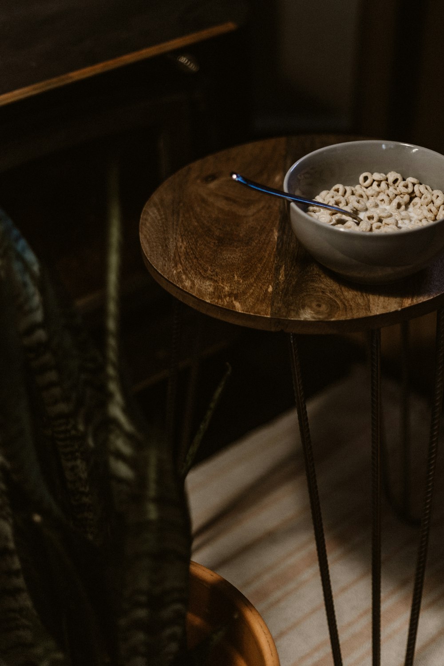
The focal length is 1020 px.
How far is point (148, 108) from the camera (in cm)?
118.2
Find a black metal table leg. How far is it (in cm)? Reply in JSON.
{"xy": [405, 423], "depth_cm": 119.2}
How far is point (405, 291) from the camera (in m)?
0.879
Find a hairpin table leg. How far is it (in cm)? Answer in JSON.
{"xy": [174, 373], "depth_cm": 106.9}
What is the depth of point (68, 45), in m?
1.082
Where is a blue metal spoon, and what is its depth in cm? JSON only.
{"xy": [290, 196], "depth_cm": 90.4}
